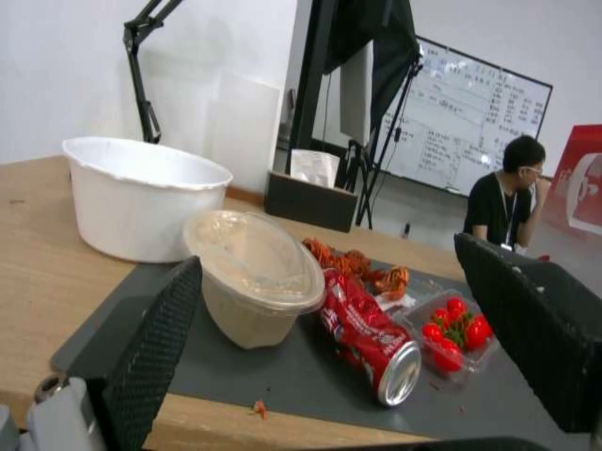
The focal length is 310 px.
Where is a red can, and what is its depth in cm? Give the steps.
Pixel: (373, 342)
Opposite edges: (342, 353), (387, 316)
Span in pixels = √((387 − 342)² + (353 − 316)²) = 58 px
True span ≈ 5.7 cm
Depth = focal length × true span ÷ span in pixels = 310 × 5.7 ÷ 58 = 30.5 cm
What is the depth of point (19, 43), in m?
0.739
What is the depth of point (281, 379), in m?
0.289
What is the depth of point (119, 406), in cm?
7.0
